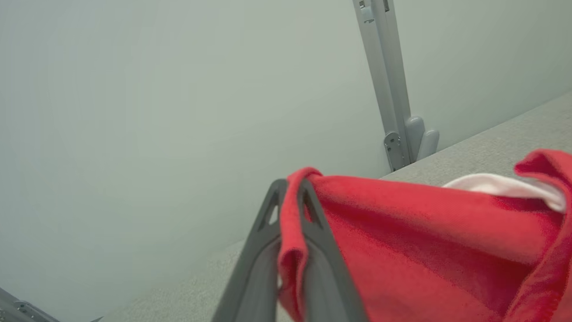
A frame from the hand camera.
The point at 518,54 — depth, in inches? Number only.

22.6

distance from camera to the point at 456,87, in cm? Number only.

59.4

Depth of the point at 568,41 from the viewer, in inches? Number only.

22.6

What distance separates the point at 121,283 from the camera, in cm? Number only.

68.2

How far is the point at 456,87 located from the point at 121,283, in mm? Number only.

895

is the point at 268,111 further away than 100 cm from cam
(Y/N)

N

